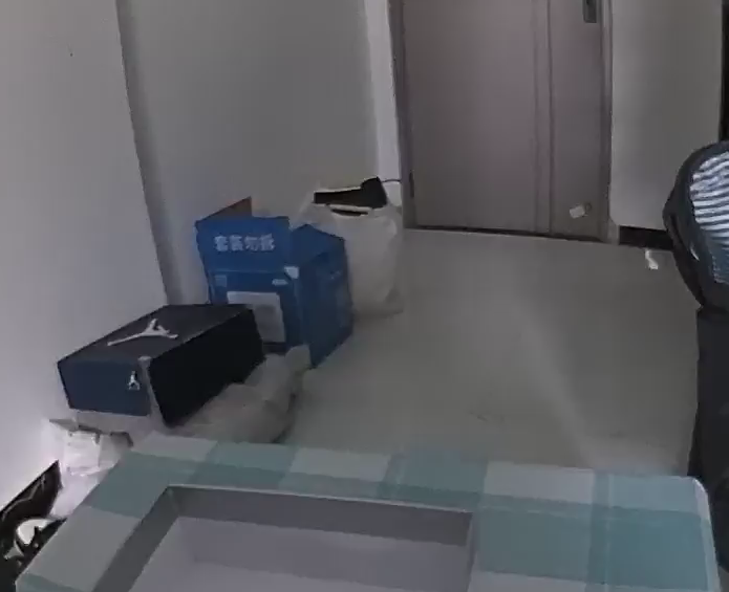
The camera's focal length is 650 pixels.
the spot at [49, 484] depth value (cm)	111.2
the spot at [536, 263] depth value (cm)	222.2
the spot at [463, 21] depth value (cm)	240.6
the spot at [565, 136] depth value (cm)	239.6
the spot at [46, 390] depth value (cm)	116.2
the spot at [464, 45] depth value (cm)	244.0
